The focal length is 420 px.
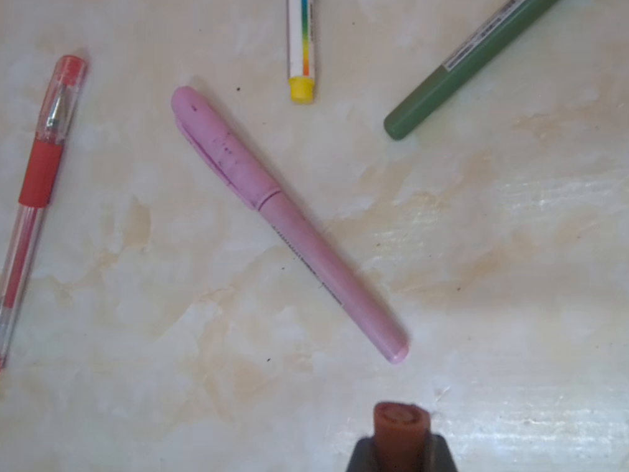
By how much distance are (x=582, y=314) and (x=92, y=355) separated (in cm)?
22.2

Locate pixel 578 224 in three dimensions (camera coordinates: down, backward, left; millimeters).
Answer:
(-4, -139, -98)

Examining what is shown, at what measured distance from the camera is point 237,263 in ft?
0.638

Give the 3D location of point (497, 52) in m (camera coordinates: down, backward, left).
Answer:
(-0.063, -0.141, -0.067)

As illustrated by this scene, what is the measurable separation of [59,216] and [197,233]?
0.074 m

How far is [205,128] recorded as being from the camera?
0.181 meters

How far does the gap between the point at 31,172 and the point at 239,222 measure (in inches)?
4.04

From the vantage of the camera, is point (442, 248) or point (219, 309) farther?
point (219, 309)

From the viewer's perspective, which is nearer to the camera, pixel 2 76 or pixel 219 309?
pixel 219 309

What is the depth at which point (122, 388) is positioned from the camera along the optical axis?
0.731 feet

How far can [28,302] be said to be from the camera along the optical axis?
0.240 m

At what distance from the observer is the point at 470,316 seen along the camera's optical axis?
157 millimetres

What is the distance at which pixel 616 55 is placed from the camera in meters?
0.129

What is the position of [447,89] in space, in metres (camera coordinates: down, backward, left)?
(-0.051, -0.148, -0.050)

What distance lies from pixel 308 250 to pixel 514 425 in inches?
4.09

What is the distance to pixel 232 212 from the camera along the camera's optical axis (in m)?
0.193

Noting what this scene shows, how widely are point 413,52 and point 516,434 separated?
14.6cm

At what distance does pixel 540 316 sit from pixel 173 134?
0.172 m

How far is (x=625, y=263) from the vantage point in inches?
5.26

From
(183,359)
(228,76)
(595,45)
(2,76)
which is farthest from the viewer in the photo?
(2,76)

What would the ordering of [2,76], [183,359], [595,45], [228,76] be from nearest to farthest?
1. [595,45]
2. [228,76]
3. [183,359]
4. [2,76]

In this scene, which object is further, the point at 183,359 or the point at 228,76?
the point at 183,359

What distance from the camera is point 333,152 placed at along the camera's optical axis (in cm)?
17.3
